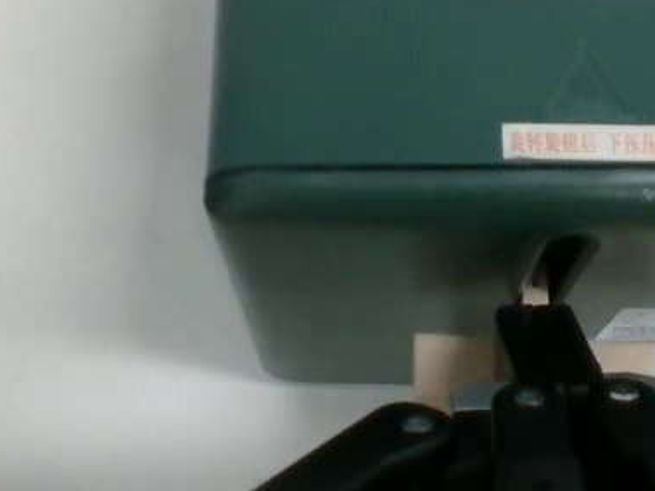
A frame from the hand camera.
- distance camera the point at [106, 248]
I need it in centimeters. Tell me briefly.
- In this image, the depth of the point at [106, 248] is roughly 32.7 centimeters.
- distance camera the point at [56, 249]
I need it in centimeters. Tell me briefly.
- The range from the camera to the point at [56, 249] is 32.7 centimeters.
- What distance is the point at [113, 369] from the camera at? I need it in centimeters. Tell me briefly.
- The camera is separated from the point at [113, 369] by 31.4 centimeters.
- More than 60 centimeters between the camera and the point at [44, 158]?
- nope
